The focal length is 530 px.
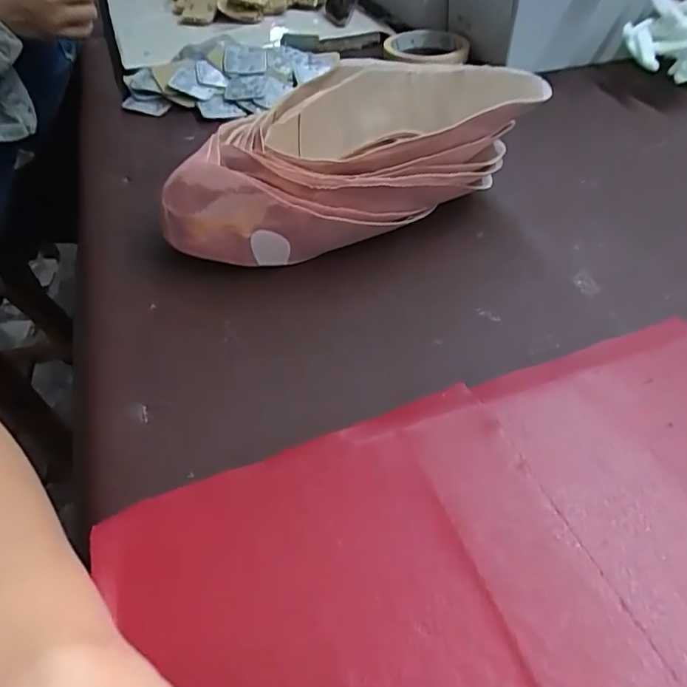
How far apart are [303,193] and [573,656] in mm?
252

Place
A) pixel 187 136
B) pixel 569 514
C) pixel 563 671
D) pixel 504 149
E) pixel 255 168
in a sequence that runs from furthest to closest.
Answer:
pixel 187 136
pixel 504 149
pixel 255 168
pixel 569 514
pixel 563 671

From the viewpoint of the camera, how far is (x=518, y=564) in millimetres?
188

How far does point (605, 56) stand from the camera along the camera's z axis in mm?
542

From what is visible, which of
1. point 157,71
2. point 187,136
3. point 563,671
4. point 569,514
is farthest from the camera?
point 157,71

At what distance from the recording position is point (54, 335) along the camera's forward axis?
3.490ft

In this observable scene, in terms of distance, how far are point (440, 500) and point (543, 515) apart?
0.038 m

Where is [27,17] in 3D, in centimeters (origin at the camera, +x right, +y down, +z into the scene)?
(-32.1, -33.1, 53.8)

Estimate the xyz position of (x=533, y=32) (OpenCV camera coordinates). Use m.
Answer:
(0.184, -0.300, 0.513)

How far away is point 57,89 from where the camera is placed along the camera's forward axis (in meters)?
0.722

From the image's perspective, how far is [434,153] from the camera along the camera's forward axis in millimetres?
301

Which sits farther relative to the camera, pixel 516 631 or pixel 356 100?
pixel 356 100

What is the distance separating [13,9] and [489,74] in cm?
50.2

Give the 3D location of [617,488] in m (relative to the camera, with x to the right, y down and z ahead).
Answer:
(0.107, 0.057, 0.208)

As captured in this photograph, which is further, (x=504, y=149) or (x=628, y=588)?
(x=504, y=149)

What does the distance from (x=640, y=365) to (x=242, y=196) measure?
0.761 ft

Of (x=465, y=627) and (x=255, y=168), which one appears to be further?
(x=255, y=168)

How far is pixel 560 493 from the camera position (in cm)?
20.5

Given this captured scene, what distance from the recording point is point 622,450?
219 mm

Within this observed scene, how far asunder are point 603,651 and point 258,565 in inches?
4.60

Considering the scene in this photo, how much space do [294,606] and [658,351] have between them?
0.201 m

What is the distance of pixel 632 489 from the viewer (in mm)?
207

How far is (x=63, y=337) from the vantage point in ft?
3.455
